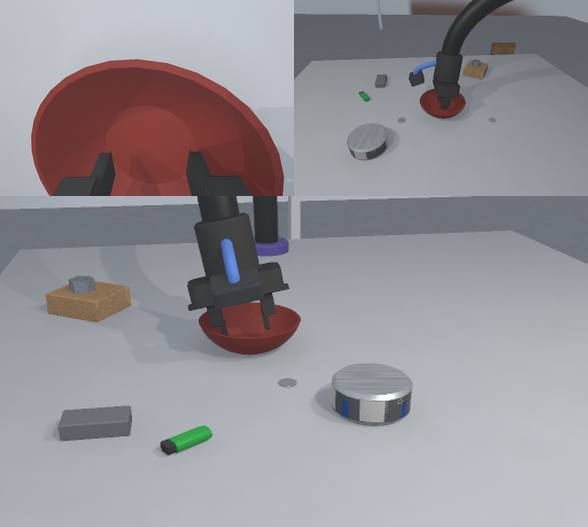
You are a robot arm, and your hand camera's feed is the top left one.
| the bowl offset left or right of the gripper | Right: 0.2 centimeters |
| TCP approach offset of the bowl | 1.6 centimeters |
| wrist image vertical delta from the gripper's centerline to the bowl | Up: 0.6 centimeters |
